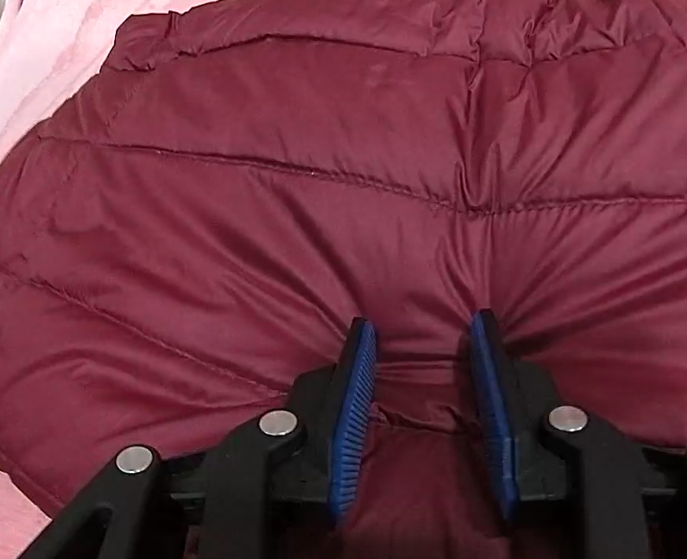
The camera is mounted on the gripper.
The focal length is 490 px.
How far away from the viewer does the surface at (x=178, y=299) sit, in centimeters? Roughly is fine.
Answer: The camera is 14 cm from the surface at (x=178, y=299).
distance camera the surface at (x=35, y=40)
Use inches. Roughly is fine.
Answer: Close to 16 in.
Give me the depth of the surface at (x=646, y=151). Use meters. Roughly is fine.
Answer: It's about 0.11 m away.
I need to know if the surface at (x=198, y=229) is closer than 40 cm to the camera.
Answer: yes
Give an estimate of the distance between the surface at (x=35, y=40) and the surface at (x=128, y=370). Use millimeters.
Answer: Somewhere around 483 mm.
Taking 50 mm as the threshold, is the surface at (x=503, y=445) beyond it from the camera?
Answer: yes
